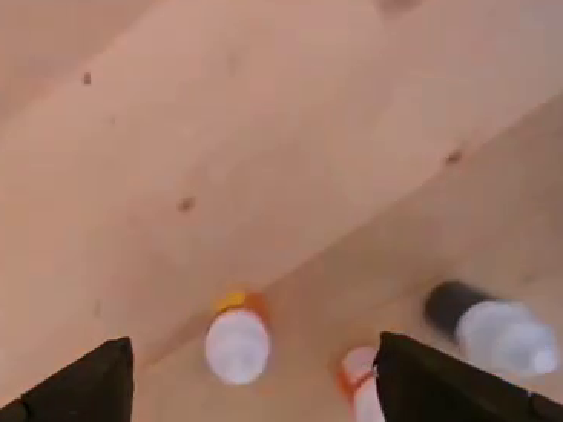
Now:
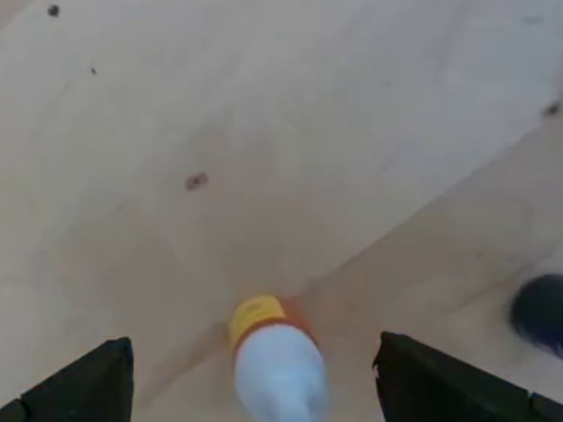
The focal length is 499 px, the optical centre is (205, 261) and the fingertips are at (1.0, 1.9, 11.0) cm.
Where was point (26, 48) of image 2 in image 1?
[65, 107]
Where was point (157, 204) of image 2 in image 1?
[156, 222]
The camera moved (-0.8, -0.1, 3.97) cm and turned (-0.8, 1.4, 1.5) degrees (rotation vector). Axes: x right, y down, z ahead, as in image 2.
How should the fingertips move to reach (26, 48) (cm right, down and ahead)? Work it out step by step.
Match in image 1: (65, 107)
Lens distortion: small
Without the rotation = (65, 107) rotated by (0.8, -1.4, -1.5) degrees = (47, 102)
Disparity in y = 102 - 48 = 54 px
Pixels from centre = 102 - 261 = -159 px
Depth = (focal length * move down - pixels from centre * move ahead) / disparity = (499 * (-0.1) - (-159) * 3.97) / 54 = (-49.9 - (-631.23)) / 54 = 581.33 / 54 = 10.8 cm
Right of the camera = (x - centre x) * depth / focal length = (26 - 205) * 10.8 / 499 = -3.9 cm
Down from the camera = (y - centre y) * depth / focal length = (48 - 261) * 10.8 / 499 = -4.6 cm
From the fingertips = (right, down, depth) - fingertips = (-3.9, -4.6, 10.8) - (1.0, 1.9, 11.0) = (-4.9, -6.5, -0.2) cm
Between the fingers? no
